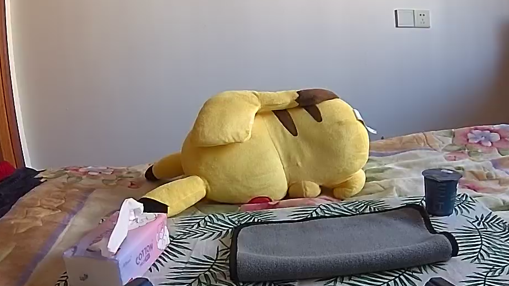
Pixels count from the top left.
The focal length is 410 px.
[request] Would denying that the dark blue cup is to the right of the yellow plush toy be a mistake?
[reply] Yes
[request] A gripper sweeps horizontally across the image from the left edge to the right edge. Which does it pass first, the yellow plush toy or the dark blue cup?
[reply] The yellow plush toy
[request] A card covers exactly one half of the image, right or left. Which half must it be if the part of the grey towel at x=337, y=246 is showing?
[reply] Left
